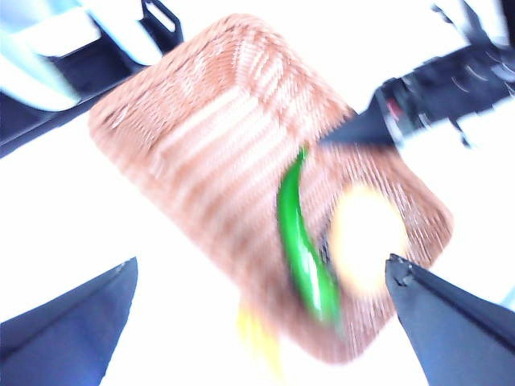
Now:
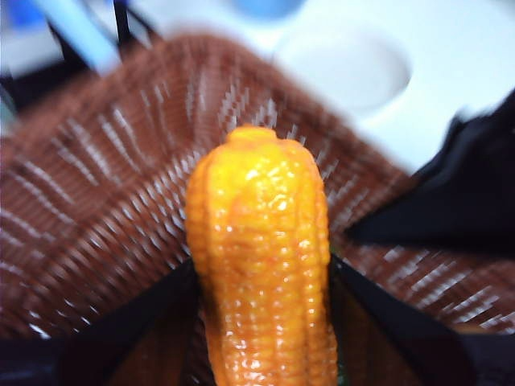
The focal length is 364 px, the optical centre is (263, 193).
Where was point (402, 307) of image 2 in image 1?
on the gripper
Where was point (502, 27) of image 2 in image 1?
out of view
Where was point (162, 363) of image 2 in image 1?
on the gripper
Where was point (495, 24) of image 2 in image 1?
out of view
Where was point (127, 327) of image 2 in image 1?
on the gripper
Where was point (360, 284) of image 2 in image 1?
on the gripper
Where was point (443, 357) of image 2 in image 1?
on the gripper
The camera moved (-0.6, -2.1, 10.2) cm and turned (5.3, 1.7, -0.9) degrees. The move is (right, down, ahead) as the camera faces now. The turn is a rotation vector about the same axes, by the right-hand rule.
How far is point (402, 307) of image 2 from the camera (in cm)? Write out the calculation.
In image 1: it moves with the camera, so can't triangulate
Estimated depth ≈ 9.2 cm
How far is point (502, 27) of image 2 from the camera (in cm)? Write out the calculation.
In image 1: out of view, so can't triangulate
Estimated depth ≈ 63.3 cm
